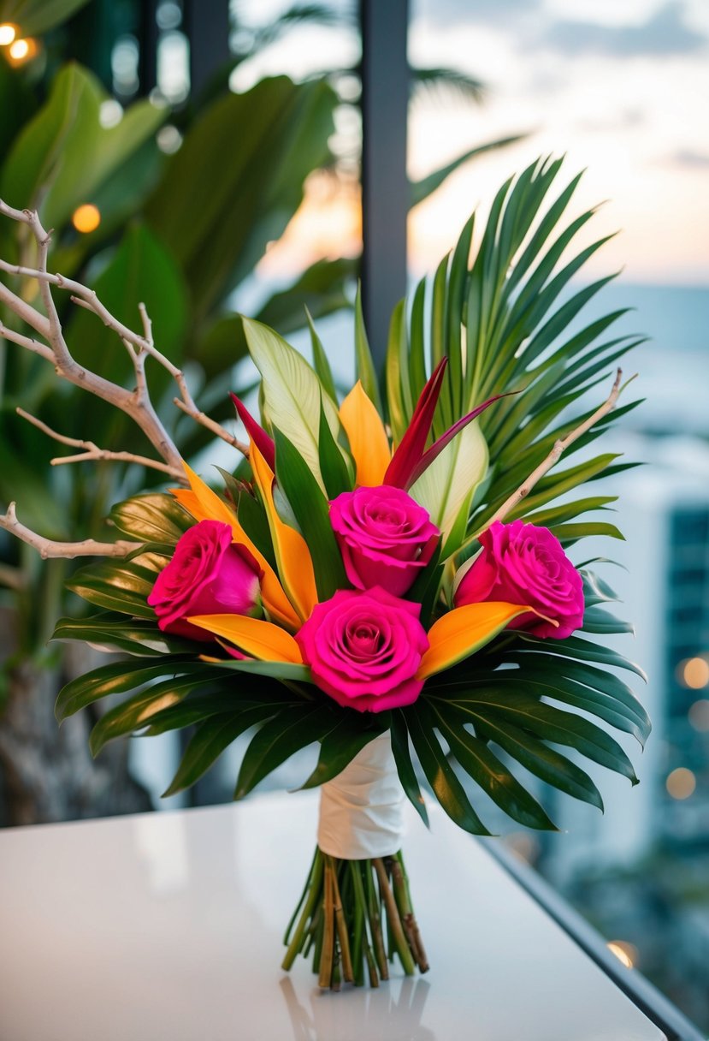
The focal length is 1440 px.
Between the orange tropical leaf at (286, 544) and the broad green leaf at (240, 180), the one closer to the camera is the orange tropical leaf.
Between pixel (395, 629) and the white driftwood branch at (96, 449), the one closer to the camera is pixel (395, 629).
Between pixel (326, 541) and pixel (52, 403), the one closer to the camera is pixel (326, 541).
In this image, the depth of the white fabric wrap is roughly 1049 mm.
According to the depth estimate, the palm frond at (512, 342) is 1140 mm from the camera.
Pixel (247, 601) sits 982 mm from the camera.
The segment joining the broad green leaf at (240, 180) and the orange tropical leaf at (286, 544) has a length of 977 mm.
